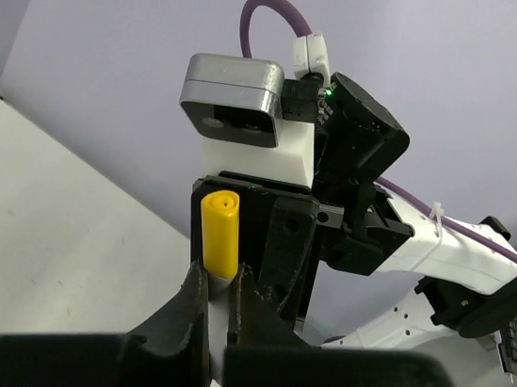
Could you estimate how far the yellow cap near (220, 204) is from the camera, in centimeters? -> 11.8 centimeters
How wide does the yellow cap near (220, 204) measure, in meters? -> 0.012 meters
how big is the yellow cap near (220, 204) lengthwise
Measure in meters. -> 0.030 meters
